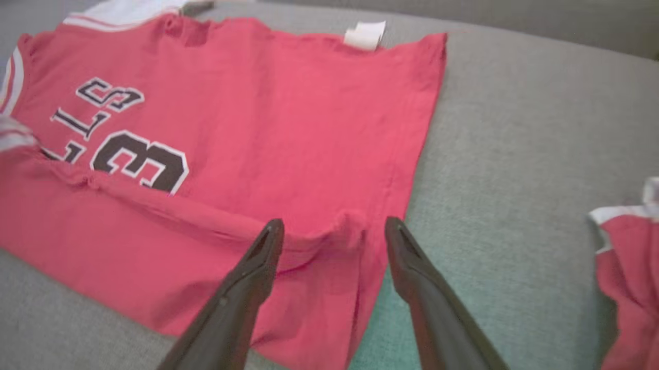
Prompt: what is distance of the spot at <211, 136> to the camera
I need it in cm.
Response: Maybe 17.5 centimeters.

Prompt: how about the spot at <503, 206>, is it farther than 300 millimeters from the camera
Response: No.

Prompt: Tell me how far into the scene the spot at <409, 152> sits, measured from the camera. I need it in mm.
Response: Maybe 154 millimeters.

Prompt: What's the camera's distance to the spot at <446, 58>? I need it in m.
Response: 0.174 meters.

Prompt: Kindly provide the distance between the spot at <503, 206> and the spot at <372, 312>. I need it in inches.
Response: 3.8 inches

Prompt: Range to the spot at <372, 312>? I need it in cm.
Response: 13.2 centimeters, roughly.

